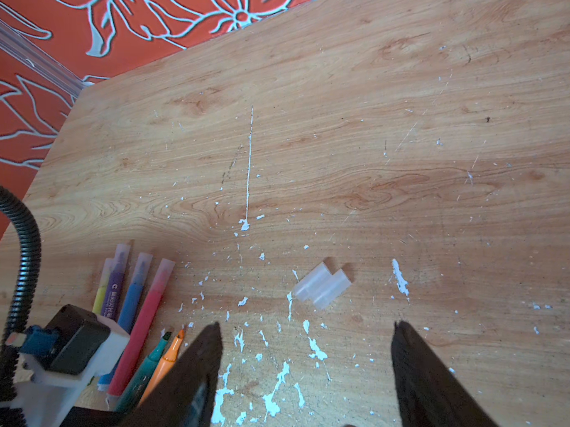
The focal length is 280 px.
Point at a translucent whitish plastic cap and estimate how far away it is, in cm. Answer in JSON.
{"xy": [320, 286], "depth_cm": 24.6}
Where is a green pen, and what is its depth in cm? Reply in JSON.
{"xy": [129, 399], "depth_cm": 27.1}
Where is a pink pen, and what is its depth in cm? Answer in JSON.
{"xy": [140, 330], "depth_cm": 30.3}
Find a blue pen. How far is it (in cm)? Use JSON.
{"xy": [143, 261], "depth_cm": 34.8}
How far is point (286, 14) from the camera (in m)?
0.477
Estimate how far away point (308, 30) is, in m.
0.435
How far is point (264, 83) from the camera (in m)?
0.421
